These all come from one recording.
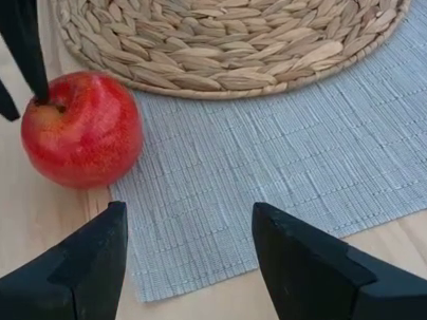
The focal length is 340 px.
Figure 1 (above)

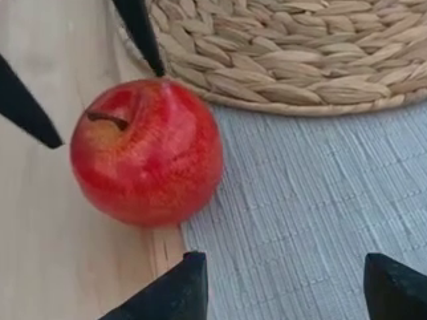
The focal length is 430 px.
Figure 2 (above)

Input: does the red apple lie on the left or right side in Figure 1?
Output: left
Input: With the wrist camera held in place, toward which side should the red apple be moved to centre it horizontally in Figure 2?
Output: right
